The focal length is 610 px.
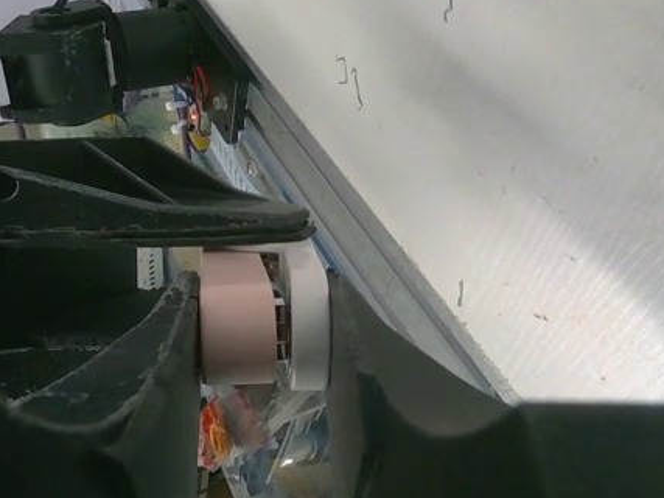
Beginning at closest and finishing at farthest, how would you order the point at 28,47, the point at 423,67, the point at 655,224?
the point at 655,224 → the point at 423,67 → the point at 28,47

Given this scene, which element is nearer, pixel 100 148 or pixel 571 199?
pixel 100 148

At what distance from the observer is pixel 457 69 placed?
23.6cm

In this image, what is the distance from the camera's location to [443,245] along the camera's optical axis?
0.273 m

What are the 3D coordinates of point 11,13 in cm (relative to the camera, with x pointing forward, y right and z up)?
(68.2, -38.9, 28.6)

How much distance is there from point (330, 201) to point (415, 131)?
9.8cm

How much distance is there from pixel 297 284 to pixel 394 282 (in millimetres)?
192

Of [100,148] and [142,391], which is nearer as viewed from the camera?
[142,391]

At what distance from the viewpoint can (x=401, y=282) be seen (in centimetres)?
31.5

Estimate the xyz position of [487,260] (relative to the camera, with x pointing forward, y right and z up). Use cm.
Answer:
(25.2, 6.2, -0.4)

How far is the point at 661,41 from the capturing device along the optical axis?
6.64 inches

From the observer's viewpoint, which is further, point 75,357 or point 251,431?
point 251,431

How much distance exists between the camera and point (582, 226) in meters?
0.208

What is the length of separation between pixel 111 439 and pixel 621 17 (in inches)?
6.98

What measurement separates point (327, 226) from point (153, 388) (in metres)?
0.287

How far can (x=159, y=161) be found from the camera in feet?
0.625

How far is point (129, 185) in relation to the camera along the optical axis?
0.176 m

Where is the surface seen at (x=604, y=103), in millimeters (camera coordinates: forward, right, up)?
(188, 82, 44)

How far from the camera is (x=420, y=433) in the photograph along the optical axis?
64 mm

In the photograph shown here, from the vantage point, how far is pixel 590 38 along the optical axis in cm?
18.6

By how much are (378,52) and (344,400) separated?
0.659 feet

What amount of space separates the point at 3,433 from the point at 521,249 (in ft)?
0.707

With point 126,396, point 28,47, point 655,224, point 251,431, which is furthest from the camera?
point 251,431
